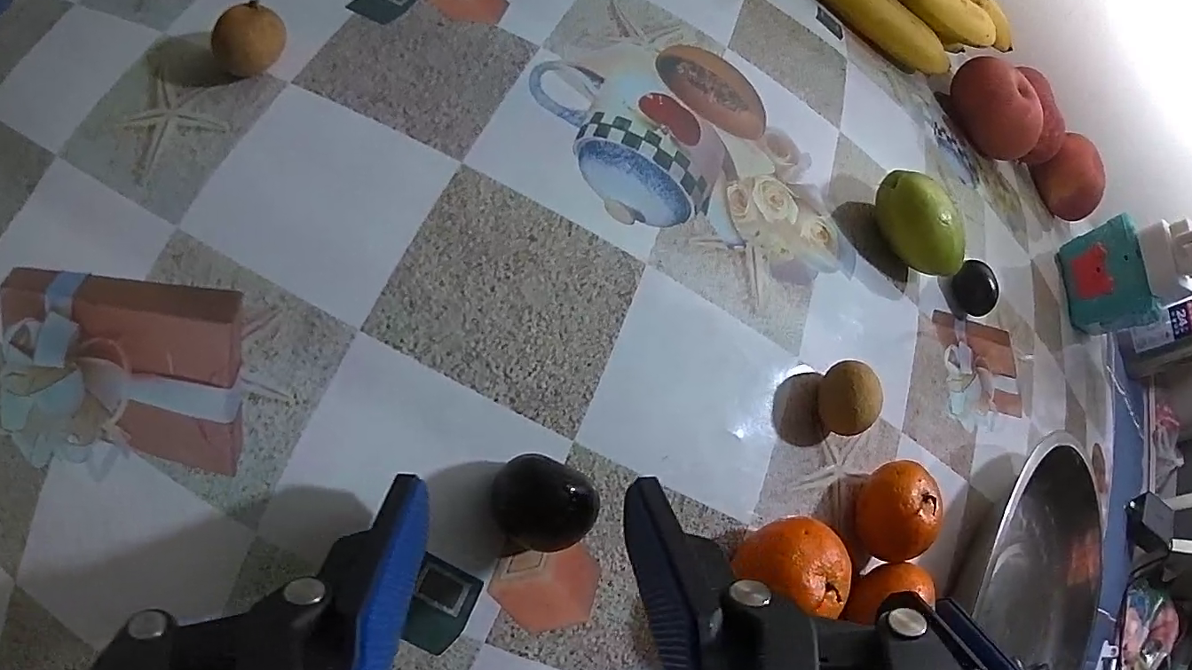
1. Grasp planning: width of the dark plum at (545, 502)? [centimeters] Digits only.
2.8
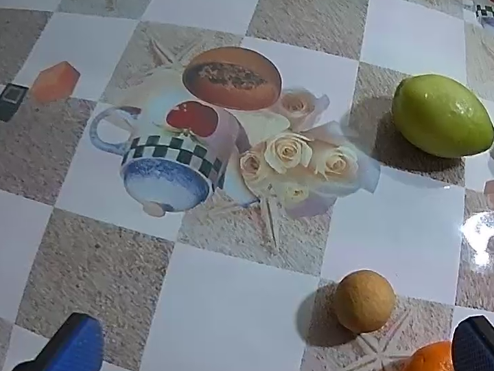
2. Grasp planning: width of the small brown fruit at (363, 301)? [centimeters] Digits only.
2.6
